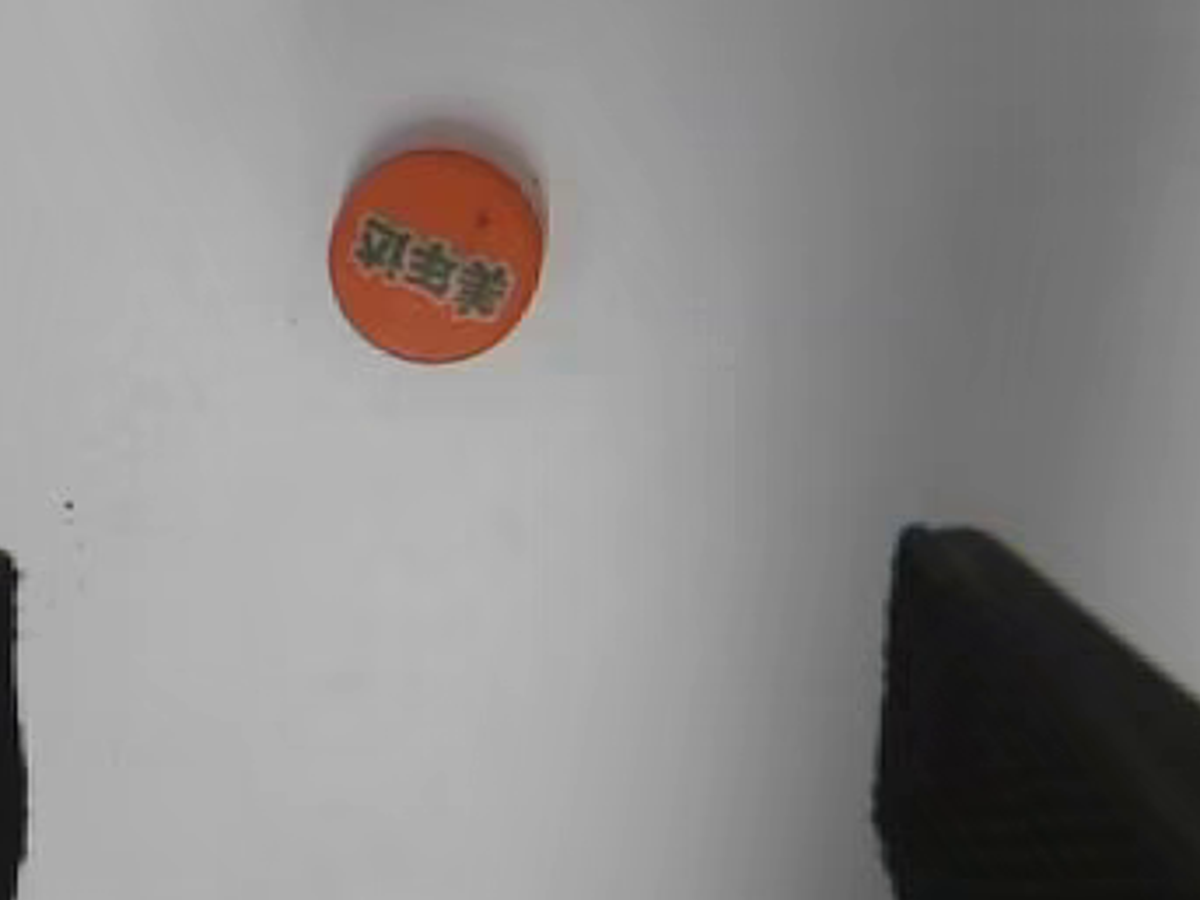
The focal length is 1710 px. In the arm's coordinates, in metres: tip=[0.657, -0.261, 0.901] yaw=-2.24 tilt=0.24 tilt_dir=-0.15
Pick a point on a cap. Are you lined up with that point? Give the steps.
Cap: at (442, 257)
Going straight down, the gripper lands at: (540, 312)
Gap right in the picture ≈ -0.013 m
Gap up in the picture ≈ 0.009 m
Picture right, in the arm's axes = (cos(yaw), sin(yaw)) = (cos(-2.24), sin(-2.24)) = (-0.620, -0.784)
Picture up, in the arm's axes = (-sin(yaw), cos(yaw)) = (0.784, -0.620)
Move = gap right × picture right + gap up × picture up = -0.013 × (-0.620, -0.784) + 0.009 × (0.784, -0.620) = (0.015, 0.005) m
Goal = tip + move = (0.657, -0.261) + (0.015, 0.005) = (0.672, -0.256) m
Length of the move = √(0.015² + 0.005²) = 0.016 m
Lined up (within 0.02 m)? 0.016 < 0.02, so yes
